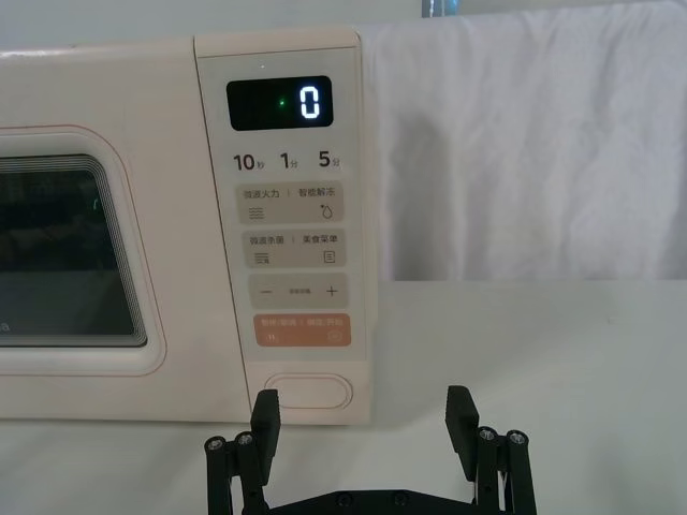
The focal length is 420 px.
nearer to lens (the orange key near (303, 330) / point (66, 37)): the orange key near (303, 330)
camera-to-point (117, 103) distance: 0.22 m
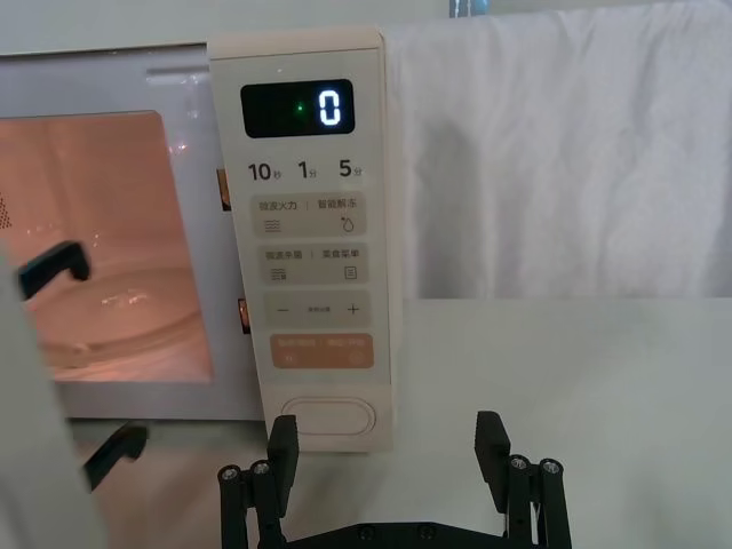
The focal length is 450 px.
nearer to lens (the wide cream button near (328, 415) / point (463, 71)): the wide cream button near (328, 415)
camera-to-point (132, 421) distance: 0.33 m
